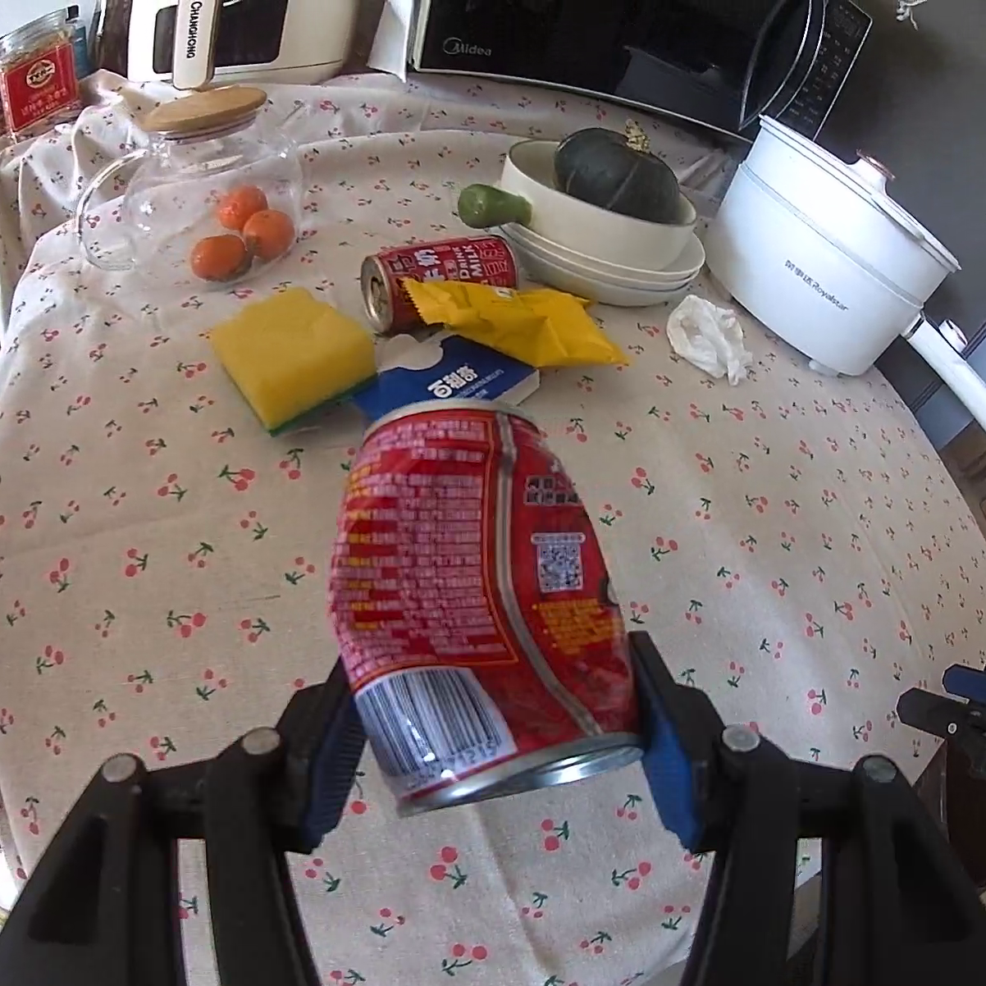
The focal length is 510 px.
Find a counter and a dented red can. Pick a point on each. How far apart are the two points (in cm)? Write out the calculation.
Counter: at (767, 508), depth ~ 27.3 cm
Dented red can: at (480, 599), depth ~ 9.2 cm
Gap in the image plane ~ 16.6 cm
Depth gap = 27.3 - 9.2 = 18.1 cm
Total distance = sqrt(gap in the image plane**2 + depth gap**2) = sqrt(16.6**2 + 18.1**2) = 24.6 cm
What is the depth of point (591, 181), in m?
0.29
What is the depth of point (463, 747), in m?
0.08
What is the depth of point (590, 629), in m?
0.10
